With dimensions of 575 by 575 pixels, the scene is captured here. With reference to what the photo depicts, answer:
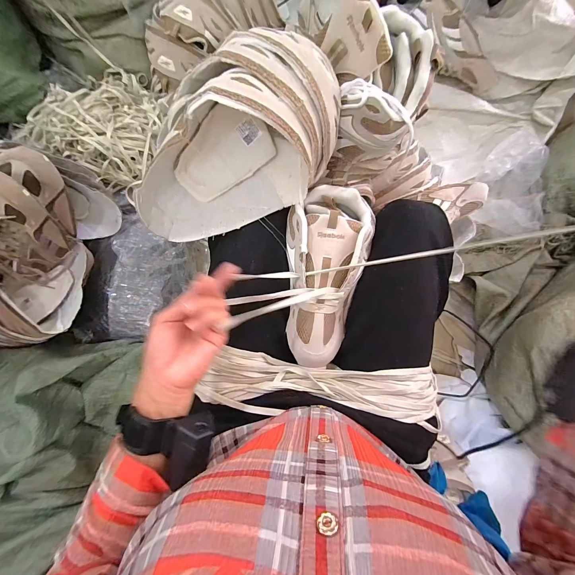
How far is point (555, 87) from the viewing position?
69.8cm

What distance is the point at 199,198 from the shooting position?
1.217 feet

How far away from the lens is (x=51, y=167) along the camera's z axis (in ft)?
1.69

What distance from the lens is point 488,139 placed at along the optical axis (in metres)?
0.76

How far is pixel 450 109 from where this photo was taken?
0.75 meters

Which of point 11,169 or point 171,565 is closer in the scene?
point 171,565

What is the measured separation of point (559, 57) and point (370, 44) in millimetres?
728

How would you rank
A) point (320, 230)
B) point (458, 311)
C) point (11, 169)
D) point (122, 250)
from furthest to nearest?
point (458, 311)
point (122, 250)
point (11, 169)
point (320, 230)

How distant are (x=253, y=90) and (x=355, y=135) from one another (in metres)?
0.16

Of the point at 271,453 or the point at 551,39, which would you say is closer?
the point at 271,453

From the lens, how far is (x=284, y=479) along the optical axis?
0.624ft

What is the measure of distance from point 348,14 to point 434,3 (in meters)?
0.56

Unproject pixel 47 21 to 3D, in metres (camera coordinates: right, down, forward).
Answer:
(-0.606, -0.671, 0.699)

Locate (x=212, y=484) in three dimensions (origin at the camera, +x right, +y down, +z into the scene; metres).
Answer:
(-0.050, 0.133, 0.186)

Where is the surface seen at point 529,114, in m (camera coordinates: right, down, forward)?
(0.621, -0.445, 0.712)

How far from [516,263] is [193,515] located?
0.81 m

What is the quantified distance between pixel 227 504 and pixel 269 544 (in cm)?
3.2

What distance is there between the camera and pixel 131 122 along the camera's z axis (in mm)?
647

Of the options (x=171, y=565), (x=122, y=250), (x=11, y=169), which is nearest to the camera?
(x=171, y=565)

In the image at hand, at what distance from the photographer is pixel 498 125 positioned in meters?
0.74

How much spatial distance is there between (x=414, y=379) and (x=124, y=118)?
799 millimetres

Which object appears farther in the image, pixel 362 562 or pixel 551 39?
pixel 551 39

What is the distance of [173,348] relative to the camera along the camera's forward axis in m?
0.28
